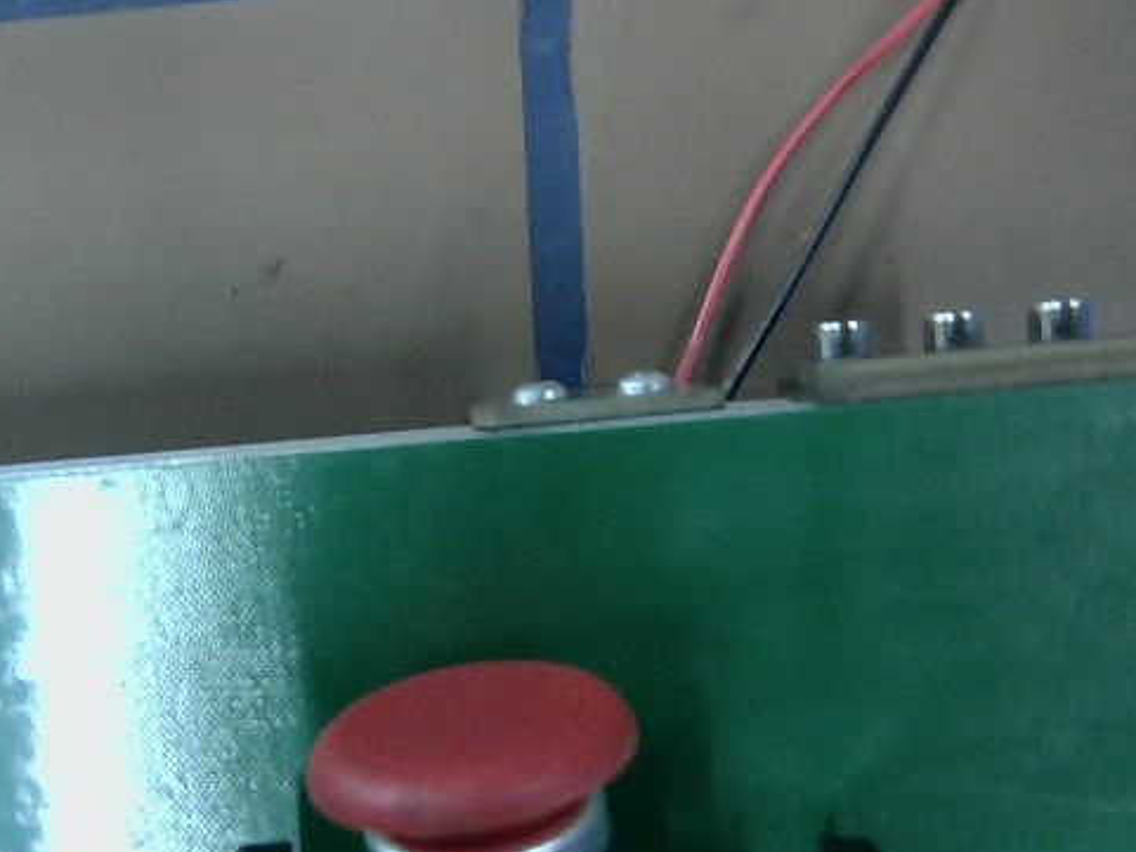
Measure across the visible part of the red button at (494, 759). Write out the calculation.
Physical size: about 4.0 cm
Edge pixels: (310, 759), (629, 759)
Size in pixels = 629 - 310 = 319 px
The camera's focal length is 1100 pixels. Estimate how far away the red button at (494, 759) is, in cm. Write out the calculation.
Distance from the camera = focal length * physical size / size in pixels = 1100 * 4.0 / 319 = 13.8 cm
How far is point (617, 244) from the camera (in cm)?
21.2
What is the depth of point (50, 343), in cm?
22.2
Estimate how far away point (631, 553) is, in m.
0.148
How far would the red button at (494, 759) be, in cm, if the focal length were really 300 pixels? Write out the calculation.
Distance from the camera = focal length * physical size / size in pixels = 300 * 4.0 / 319 = 3.8 cm
